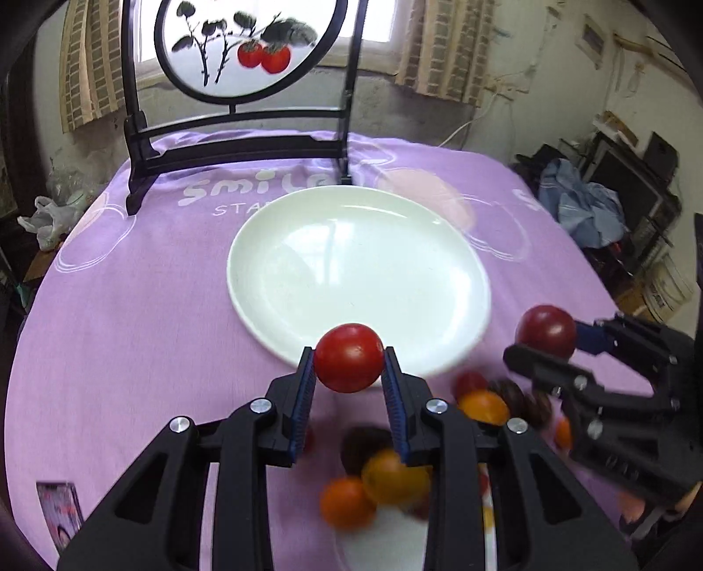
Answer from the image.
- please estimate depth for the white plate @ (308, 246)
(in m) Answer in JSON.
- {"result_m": 0.288}
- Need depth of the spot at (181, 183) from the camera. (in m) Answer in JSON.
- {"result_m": 0.359}
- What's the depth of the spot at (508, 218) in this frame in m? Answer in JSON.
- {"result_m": 0.390}
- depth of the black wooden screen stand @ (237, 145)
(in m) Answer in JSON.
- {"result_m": 0.356}
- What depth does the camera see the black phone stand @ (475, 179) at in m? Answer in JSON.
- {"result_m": null}
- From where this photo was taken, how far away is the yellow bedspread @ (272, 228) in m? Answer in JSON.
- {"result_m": null}
